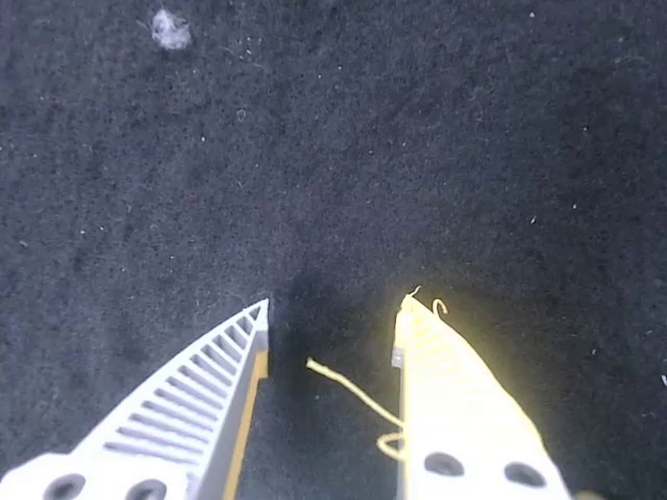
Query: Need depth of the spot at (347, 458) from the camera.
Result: 139 mm
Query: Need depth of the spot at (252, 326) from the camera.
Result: 112 mm
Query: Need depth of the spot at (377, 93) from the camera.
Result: 144 mm
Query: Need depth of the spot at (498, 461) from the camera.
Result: 75 mm
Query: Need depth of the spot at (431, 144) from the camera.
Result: 144 mm
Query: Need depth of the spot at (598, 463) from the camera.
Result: 138 mm
